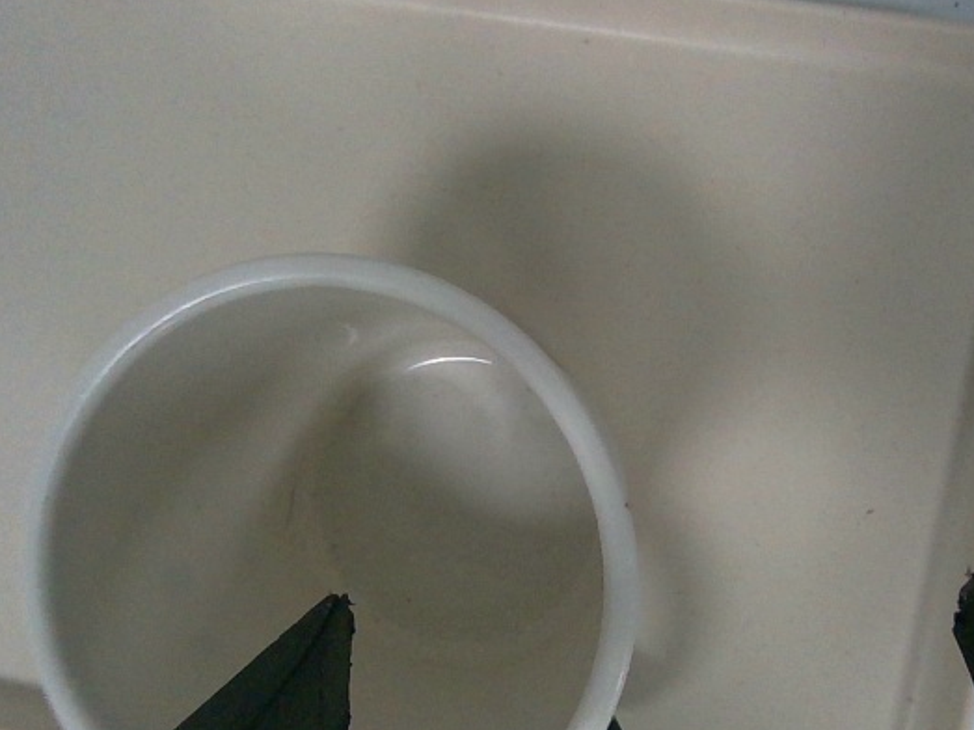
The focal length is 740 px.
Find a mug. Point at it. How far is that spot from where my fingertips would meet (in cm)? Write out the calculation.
Where the fingertips would meet: at (621, 600), depth ≈ 10.0 cm
Mug: at (315, 425), depth ≈ 19.0 cm
Ahead = object depth − fingertip depth = 19.0 − 10.0 = 9.0 cm
Right of the fingertips ≈ -7.1 cm
Down from the fingertips ≈ -2.5 cm
Total distance = √(ahead² + right² + down²) = √(9.0² + (-7.1)² + (-2.5)²) = 11.7 cm
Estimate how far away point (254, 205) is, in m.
0.201
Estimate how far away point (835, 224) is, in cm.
18.4
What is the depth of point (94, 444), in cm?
12.1
